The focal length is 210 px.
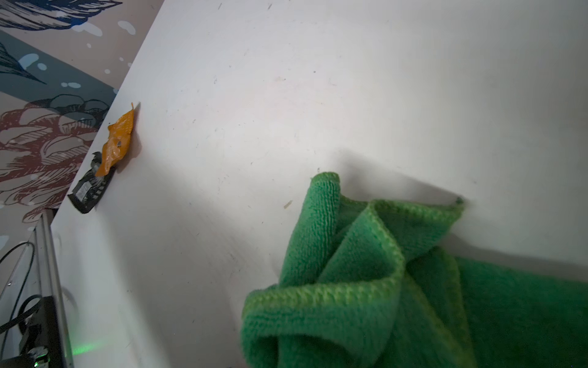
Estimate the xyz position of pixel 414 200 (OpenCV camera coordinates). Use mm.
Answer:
(53, 7, 90)

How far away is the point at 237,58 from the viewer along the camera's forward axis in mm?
172

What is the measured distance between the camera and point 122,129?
11.35 inches

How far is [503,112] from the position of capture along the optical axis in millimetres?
80

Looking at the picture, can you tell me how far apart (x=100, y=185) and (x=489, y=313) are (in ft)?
1.305

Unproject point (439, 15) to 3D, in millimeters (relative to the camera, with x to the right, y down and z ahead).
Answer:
(67, -72, 94)

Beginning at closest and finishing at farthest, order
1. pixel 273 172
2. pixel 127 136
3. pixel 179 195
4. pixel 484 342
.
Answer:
pixel 484 342 → pixel 273 172 → pixel 179 195 → pixel 127 136

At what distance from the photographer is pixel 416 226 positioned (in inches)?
2.84

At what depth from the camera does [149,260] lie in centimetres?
18.7

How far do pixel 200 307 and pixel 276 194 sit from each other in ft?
0.324

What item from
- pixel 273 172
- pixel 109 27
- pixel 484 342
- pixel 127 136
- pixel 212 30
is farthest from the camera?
pixel 109 27

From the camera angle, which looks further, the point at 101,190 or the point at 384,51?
the point at 101,190

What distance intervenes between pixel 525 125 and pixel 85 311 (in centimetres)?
40.7

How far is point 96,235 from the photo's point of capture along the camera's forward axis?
25.9 centimetres

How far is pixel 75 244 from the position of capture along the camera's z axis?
29.2 centimetres

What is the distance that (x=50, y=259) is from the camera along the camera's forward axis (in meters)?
0.275

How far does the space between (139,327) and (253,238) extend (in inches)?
6.04

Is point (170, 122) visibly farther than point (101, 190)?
No

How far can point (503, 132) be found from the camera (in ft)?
0.260

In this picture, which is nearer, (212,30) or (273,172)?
(273,172)

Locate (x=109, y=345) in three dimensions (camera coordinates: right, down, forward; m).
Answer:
(-0.187, 0.153, 0.208)

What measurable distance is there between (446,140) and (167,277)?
0.687 ft

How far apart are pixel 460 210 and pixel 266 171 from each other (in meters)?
0.098
